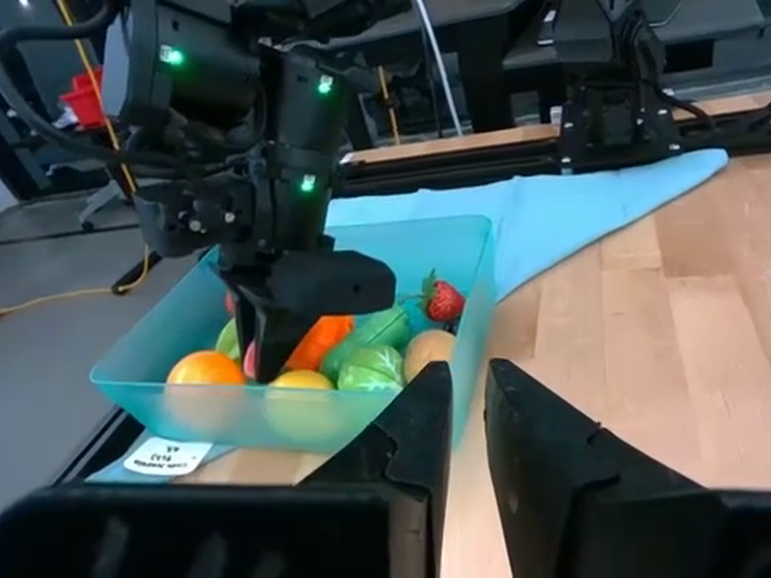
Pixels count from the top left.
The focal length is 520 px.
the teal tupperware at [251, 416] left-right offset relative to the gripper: left: 11.6 centimetres
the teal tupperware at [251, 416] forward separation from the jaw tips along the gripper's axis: 17.7 centimetres
